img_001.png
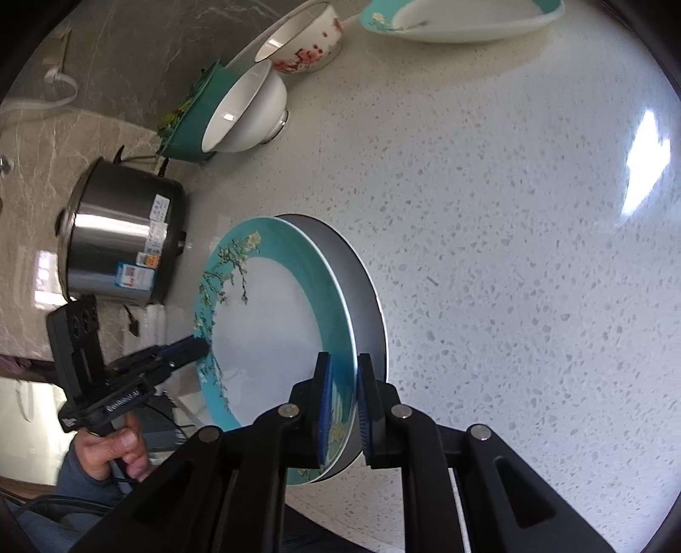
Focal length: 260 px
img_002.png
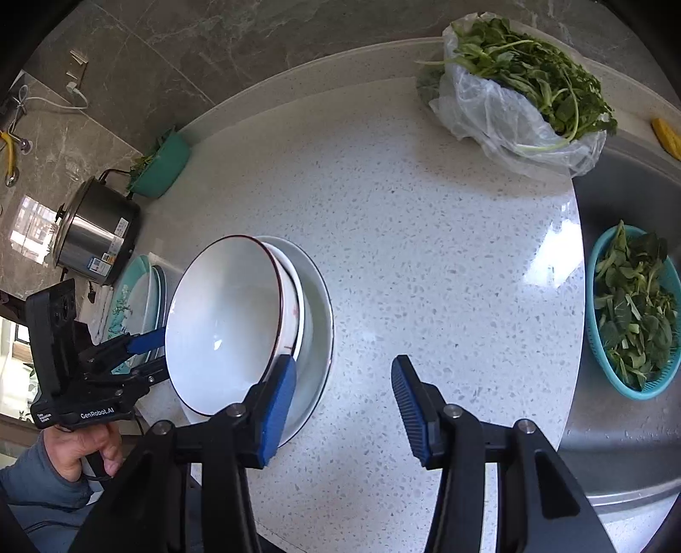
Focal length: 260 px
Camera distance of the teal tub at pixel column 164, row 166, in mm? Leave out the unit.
440
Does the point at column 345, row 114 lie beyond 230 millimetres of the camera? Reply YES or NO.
YES
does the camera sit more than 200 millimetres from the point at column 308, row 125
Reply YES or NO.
YES
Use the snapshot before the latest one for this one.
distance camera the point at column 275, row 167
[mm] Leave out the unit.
227
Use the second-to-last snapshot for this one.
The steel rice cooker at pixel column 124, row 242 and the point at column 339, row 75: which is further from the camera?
steel rice cooker at pixel column 124, row 242
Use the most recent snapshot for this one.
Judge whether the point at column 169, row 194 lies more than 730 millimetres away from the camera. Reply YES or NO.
NO
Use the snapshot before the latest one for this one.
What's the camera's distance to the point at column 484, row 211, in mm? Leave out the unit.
115
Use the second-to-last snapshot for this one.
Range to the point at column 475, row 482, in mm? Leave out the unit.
50
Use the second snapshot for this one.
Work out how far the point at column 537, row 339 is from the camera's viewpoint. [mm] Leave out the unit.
145
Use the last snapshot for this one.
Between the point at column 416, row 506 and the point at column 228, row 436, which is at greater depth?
point at column 416, row 506
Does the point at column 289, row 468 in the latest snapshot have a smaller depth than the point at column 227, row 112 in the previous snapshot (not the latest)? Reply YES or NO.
YES
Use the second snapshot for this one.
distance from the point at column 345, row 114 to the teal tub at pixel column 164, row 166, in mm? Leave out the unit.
436
